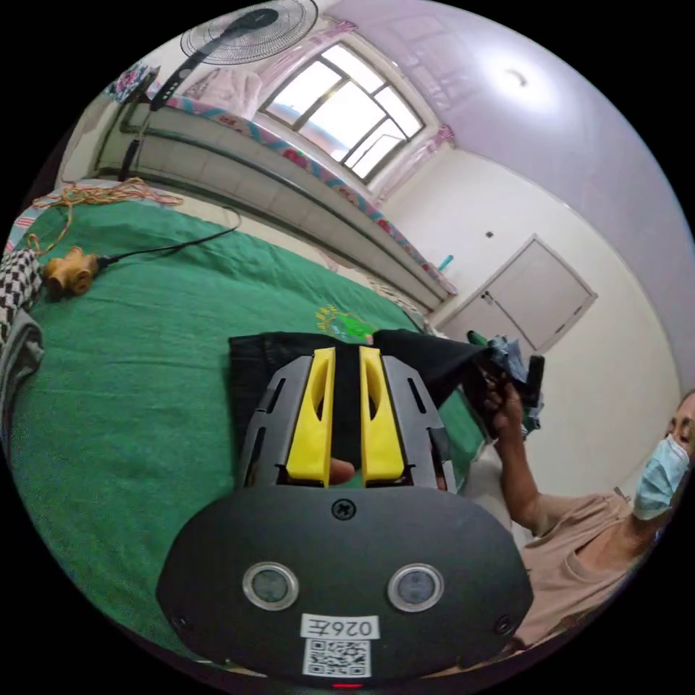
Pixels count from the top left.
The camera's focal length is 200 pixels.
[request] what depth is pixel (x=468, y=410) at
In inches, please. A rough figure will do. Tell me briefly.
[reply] Pixel (x=468, y=410) has a depth from the camera of 28in.
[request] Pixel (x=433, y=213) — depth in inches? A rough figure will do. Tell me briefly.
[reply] The range from the camera to pixel (x=433, y=213) is 105in.
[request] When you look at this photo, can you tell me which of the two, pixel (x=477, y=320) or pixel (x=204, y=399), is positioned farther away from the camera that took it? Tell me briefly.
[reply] Between pixel (x=477, y=320) and pixel (x=204, y=399), the greater distance from the camera belongs to pixel (x=477, y=320).
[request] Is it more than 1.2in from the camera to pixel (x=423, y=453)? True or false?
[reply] true
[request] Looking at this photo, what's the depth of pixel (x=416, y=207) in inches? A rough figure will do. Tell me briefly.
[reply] In this image, the depth of pixel (x=416, y=207) is roughly 112in.
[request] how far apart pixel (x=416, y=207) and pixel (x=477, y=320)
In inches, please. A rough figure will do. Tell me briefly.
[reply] The vector from pixel (x=416, y=207) to pixel (x=477, y=320) has a length of 86in.
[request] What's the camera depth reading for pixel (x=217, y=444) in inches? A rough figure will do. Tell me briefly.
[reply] The z-distance from the camera to pixel (x=217, y=444) is 6in.
